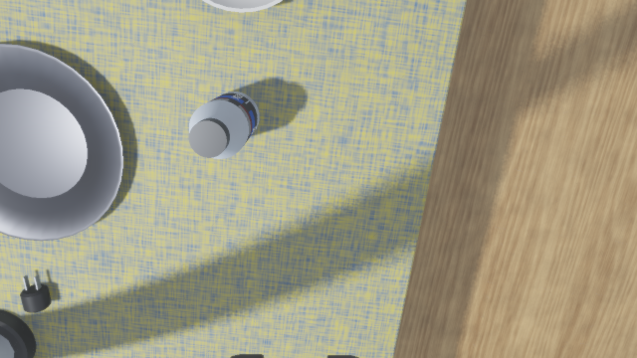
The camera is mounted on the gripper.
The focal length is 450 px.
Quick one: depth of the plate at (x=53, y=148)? 47 cm.
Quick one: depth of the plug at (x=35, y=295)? 50 cm.
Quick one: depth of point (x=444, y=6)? 43 cm.
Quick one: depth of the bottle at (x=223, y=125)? 36 cm.
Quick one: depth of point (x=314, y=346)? 55 cm.
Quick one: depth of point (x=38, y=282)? 51 cm.
